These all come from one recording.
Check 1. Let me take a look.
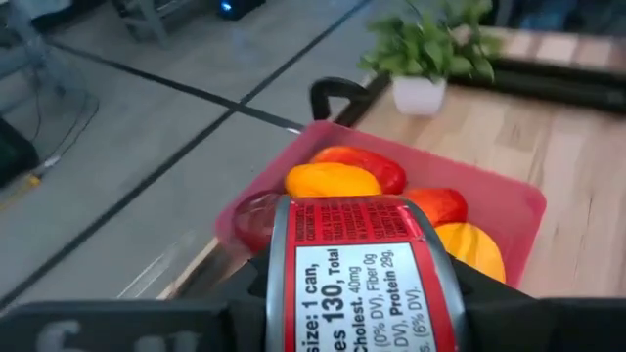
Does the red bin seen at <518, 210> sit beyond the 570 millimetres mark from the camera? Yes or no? No.
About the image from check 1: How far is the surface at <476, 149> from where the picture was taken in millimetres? 404 millimetres.
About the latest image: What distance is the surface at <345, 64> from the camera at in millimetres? 2313 millimetres.
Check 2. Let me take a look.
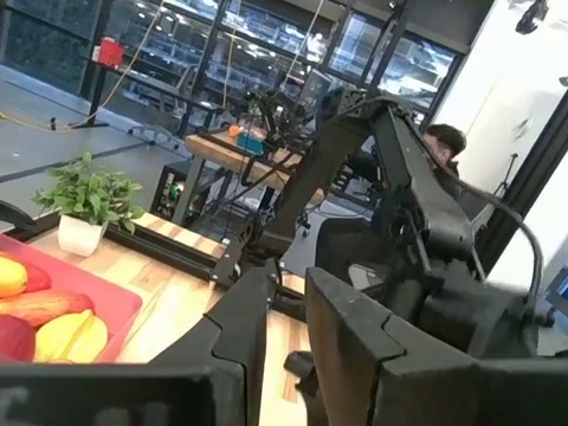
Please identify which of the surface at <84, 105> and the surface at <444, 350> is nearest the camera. The surface at <444, 350>.
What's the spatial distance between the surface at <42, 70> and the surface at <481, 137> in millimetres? 5120 millimetres.
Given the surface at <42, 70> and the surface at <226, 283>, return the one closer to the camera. The surface at <226, 283>.
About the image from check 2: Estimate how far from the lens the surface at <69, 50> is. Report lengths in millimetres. 4385 millimetres.
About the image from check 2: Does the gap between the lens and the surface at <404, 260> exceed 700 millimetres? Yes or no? No.
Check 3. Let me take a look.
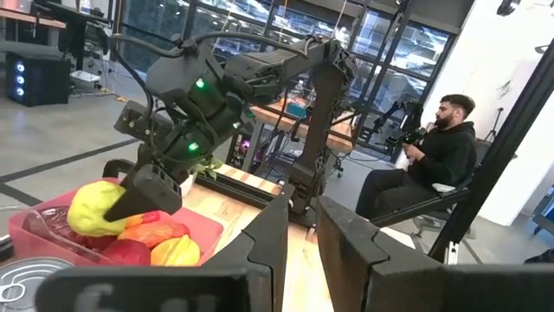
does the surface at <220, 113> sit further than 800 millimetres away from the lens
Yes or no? No.
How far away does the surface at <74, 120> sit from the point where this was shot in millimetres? 2870 millimetres.
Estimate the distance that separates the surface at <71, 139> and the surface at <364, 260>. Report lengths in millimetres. 3087 millimetres.
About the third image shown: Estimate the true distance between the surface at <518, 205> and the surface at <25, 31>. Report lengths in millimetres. 6255 millimetres.
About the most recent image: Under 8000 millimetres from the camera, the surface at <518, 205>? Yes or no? Yes.
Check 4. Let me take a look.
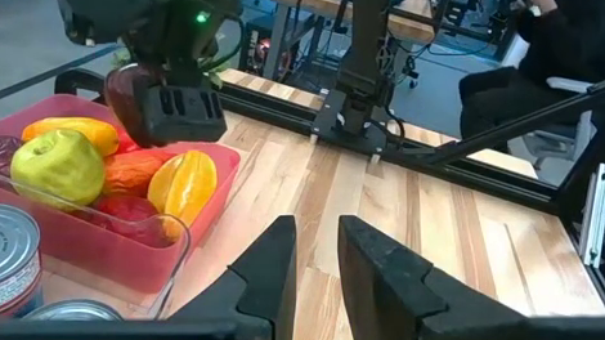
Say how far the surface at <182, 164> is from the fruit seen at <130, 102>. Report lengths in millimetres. 141 millimetres.
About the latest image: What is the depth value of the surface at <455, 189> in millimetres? 684 millimetres.
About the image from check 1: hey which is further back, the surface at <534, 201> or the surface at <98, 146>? The surface at <98, 146>.
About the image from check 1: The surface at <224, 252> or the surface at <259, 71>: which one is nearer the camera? The surface at <224, 252>.
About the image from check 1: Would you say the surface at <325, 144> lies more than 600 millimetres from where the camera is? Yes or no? No.
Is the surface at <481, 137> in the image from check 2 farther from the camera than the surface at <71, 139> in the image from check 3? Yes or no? Yes.
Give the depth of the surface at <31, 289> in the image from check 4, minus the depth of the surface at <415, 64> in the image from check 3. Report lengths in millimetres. -3792 millimetres.
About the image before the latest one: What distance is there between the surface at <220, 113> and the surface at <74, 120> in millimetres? 3271 millimetres.
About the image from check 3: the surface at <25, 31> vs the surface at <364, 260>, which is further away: The surface at <25, 31>.
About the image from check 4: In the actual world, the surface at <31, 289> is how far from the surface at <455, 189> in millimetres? 591 millimetres.
